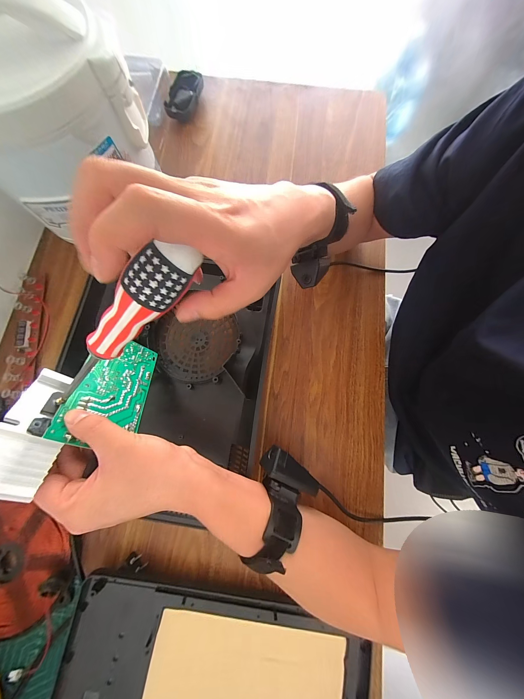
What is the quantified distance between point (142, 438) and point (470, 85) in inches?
65.91

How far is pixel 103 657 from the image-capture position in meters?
0.265

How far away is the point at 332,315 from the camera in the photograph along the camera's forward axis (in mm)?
381

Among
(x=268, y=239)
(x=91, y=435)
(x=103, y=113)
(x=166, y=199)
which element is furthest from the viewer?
(x=103, y=113)

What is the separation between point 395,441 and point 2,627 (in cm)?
59.2

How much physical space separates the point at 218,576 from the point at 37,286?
51.2cm

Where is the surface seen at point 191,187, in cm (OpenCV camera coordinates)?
(-4.1, -9.3, 13.3)

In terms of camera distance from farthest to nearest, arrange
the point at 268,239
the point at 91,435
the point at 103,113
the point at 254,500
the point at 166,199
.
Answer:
the point at 103,113, the point at 254,500, the point at 91,435, the point at 268,239, the point at 166,199

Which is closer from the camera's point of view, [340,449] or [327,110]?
[340,449]

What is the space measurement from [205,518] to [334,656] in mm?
270

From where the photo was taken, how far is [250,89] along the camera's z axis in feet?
1.616

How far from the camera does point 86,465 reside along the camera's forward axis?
0.691 feet

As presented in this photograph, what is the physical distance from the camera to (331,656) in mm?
280

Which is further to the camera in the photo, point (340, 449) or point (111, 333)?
point (340, 449)

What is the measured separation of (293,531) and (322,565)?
0.038 meters

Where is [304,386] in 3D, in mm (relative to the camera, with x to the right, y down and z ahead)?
(65, 56, 354)

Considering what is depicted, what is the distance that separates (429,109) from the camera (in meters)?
1.039

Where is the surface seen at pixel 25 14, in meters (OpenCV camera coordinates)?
(-0.216, -0.306, 0.211)

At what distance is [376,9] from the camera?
0.702 meters

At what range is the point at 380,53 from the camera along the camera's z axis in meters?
0.864

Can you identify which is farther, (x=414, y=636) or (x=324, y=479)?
(x=324, y=479)

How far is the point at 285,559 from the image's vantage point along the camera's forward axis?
215mm

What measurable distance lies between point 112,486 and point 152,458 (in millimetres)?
32
